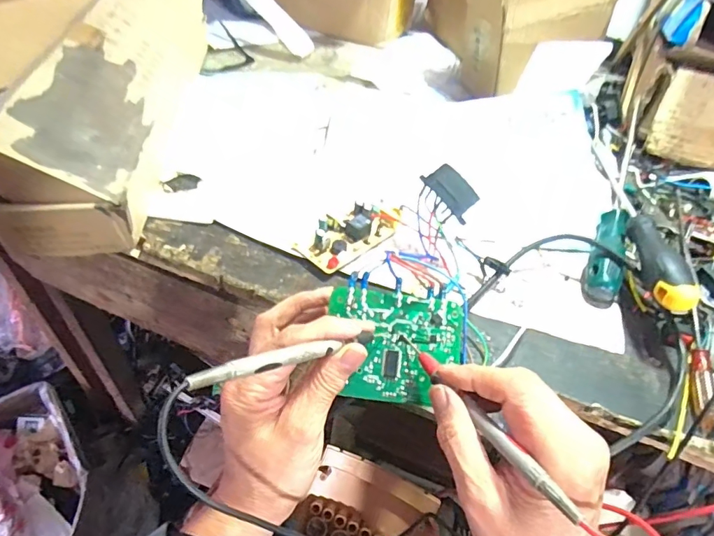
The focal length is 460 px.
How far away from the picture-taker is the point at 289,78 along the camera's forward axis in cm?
62.3

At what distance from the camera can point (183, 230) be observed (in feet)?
1.358

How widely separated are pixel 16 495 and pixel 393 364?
0.920 metres

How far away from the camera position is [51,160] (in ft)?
1.115

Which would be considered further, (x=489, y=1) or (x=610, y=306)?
(x=489, y=1)

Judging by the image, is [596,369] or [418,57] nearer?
[596,369]

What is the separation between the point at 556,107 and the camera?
1.668ft

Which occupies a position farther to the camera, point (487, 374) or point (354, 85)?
point (354, 85)

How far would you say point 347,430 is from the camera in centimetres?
45.4

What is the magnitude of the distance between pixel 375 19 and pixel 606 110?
34.1cm

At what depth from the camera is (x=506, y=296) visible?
0.381m

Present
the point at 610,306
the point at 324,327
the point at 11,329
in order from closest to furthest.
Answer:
the point at 324,327 < the point at 610,306 < the point at 11,329

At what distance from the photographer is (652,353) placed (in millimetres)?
355

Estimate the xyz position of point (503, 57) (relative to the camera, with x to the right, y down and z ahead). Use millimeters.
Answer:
(168, -242, 529)

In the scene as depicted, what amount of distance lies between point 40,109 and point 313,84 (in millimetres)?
344

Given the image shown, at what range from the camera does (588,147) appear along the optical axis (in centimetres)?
47.5

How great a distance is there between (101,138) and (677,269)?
0.466 meters

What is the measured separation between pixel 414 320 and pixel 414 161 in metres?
0.236

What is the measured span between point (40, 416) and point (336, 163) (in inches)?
34.52

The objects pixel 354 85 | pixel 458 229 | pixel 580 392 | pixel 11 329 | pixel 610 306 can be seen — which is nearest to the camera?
pixel 580 392

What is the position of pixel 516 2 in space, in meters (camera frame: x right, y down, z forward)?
(0.169, -0.281, 0.486)

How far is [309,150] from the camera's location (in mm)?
511

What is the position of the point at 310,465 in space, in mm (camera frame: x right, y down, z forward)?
(-29, 122, 282)
